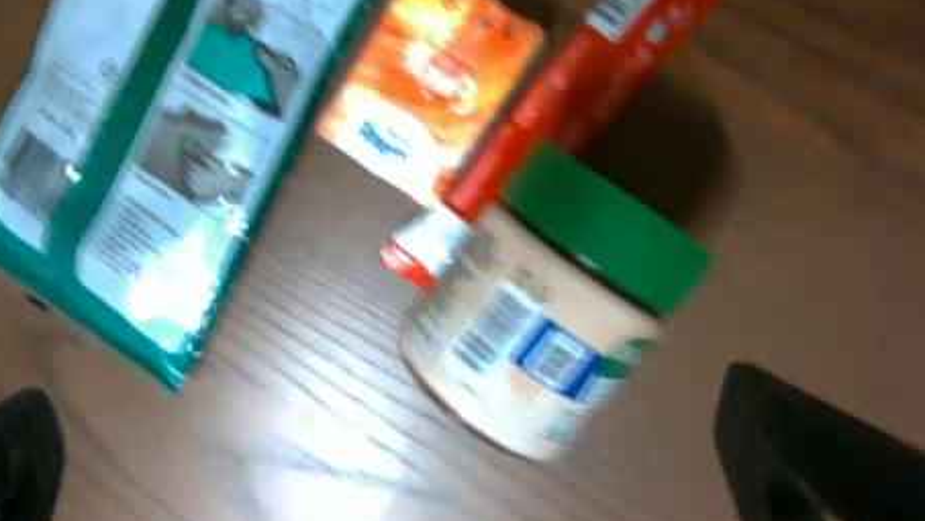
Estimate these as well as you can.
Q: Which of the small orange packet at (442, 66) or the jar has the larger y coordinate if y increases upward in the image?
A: The small orange packet
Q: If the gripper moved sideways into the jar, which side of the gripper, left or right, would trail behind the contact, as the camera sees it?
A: Left
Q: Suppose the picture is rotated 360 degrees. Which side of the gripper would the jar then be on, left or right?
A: Right
